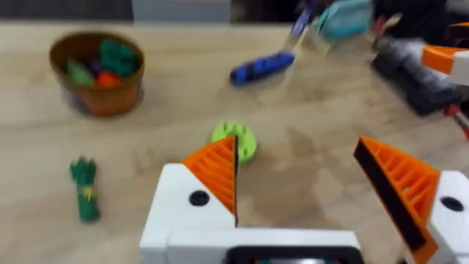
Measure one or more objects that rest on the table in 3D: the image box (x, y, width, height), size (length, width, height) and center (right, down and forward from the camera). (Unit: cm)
1. green toy asparagus: [70, 156, 30, 66]; [9.3, 3.2, 3.1]; [-21.4, 8.7, 38.1] cm
2. brown bowl: [49, 32, 95, 84]; [13.3, 12.5, 9.1]; [-23.5, -9.1, 46.7] cm

